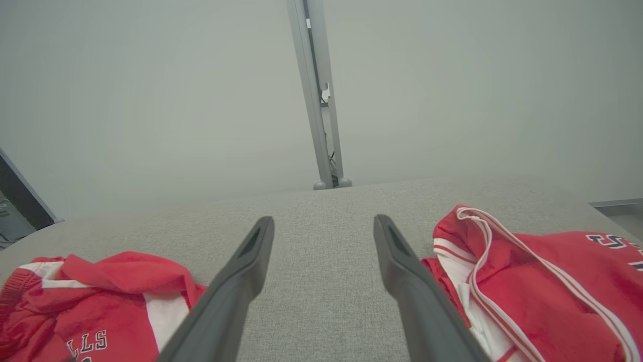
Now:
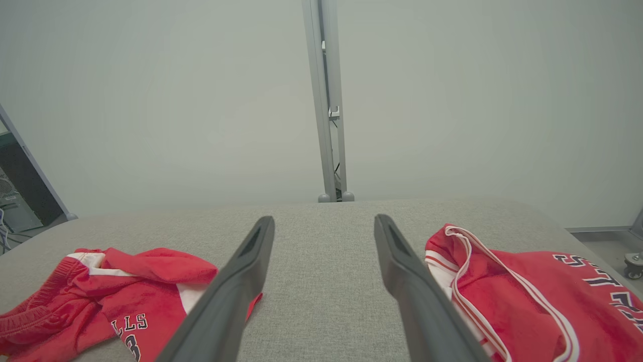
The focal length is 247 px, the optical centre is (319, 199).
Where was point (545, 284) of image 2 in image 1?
[583, 272]
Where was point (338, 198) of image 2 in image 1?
[335, 185]
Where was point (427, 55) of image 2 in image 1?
[423, 19]
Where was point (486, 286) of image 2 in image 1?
[511, 279]
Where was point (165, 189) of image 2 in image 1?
[151, 187]
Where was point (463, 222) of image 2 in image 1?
[475, 202]
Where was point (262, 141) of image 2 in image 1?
[248, 128]
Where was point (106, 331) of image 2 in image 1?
[63, 353]
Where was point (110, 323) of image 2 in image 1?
[66, 343]
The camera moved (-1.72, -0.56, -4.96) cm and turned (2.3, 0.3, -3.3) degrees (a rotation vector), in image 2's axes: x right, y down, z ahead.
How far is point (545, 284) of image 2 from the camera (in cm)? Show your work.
Same point in image 1: (583, 272)
Lens distortion: too large to triangulate
Depth by eye ~ 22.9 cm
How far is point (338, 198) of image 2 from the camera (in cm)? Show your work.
Same point in image 1: (335, 185)
Lens distortion: small
With the camera's turn undone = (335, 185) rotated by (-2.3, -0.3, 3.3) degrees = (334, 196)
Disparity in x = 334 - 338 = -4 px, too small to triangulate
Depth by eye ~ 83.1 cm
